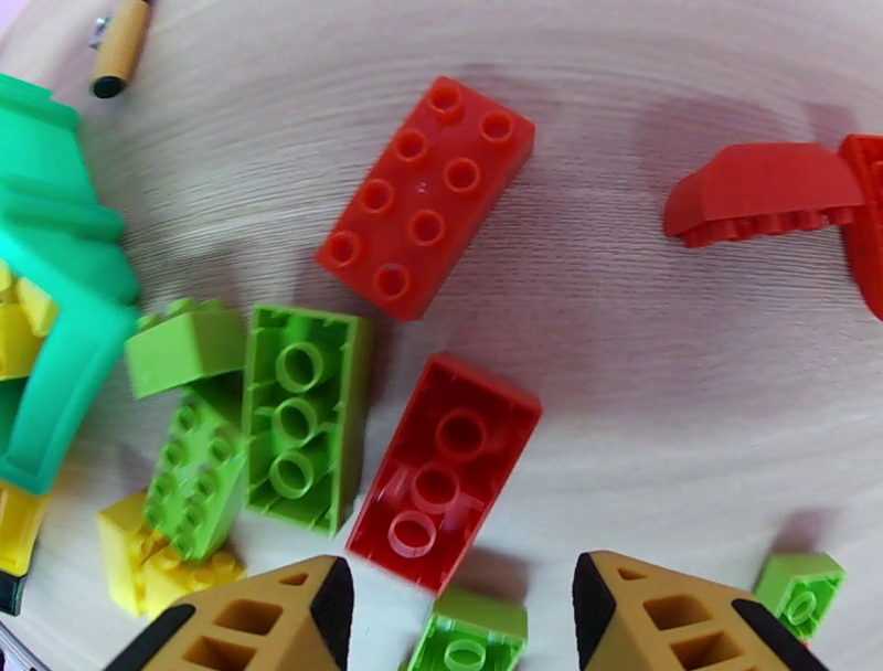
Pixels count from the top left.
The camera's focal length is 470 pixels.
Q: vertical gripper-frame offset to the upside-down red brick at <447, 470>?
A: Up by 0.1 cm.
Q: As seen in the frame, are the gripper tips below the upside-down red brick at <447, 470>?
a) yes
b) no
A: a
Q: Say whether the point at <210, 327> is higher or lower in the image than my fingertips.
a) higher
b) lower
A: a
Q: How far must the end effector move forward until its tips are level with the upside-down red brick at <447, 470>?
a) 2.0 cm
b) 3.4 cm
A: b
